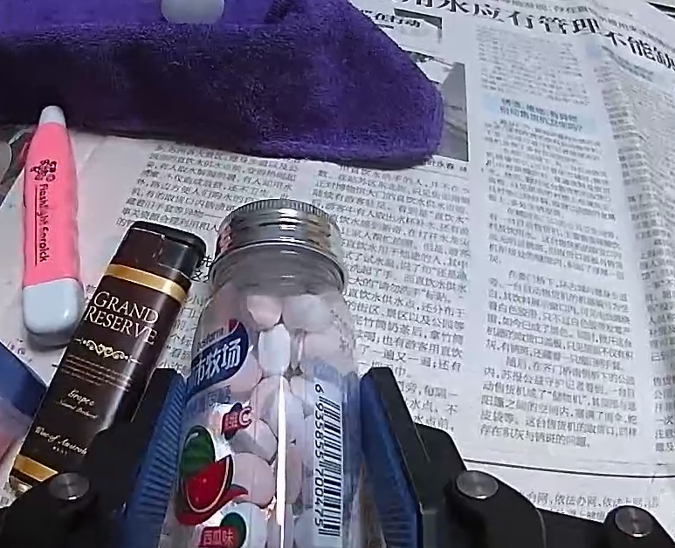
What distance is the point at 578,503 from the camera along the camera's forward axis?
0.119m

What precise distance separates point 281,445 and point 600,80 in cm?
21.0

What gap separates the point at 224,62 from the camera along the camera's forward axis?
148mm

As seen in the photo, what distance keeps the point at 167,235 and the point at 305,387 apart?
0.222 ft

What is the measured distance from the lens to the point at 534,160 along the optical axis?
0.179 metres

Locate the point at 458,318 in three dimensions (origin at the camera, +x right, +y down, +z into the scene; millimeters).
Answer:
(33, 12, 144)

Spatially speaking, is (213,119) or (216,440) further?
(213,119)

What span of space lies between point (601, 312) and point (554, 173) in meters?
0.055

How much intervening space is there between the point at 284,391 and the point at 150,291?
0.055 m

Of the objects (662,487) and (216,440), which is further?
(662,487)

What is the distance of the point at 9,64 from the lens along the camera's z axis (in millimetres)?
147

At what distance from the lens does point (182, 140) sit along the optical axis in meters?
0.170

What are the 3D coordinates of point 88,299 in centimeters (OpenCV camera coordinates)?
(-6.7, 0.8, 13.5)

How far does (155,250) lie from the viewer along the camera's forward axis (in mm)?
135

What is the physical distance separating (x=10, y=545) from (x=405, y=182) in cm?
14.5

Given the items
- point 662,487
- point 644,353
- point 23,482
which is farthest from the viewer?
point 644,353

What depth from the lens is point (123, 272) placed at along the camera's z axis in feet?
0.426

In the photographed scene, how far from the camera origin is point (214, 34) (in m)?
0.145

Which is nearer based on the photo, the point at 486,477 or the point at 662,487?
the point at 486,477

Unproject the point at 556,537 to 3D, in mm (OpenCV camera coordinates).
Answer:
(34, 40, 70)

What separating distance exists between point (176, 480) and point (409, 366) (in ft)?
0.220

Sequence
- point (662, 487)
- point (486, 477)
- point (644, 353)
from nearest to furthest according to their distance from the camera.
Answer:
point (486, 477)
point (662, 487)
point (644, 353)

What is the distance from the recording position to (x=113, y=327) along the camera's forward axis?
0.122 metres
